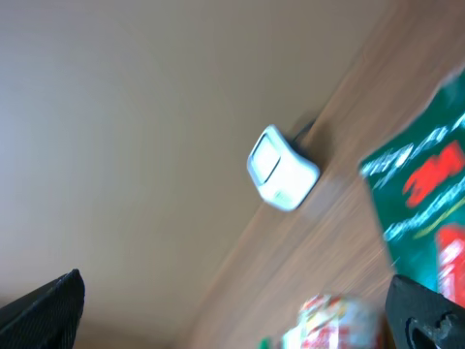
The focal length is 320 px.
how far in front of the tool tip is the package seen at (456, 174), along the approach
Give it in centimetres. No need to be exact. 15 cm
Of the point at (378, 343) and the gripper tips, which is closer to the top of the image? the gripper tips
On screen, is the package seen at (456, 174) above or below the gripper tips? above
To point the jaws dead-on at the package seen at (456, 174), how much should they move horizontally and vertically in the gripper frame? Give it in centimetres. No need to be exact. right: 17 cm, down: 3 cm
